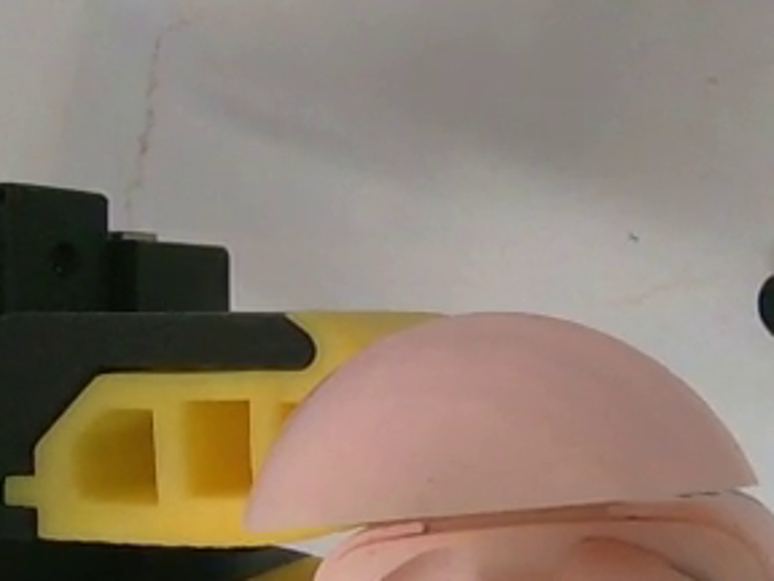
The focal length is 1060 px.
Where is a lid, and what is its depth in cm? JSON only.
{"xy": [468, 415], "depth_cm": 8.7}
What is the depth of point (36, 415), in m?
0.120
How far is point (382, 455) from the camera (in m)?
0.089
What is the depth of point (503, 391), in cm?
8.7
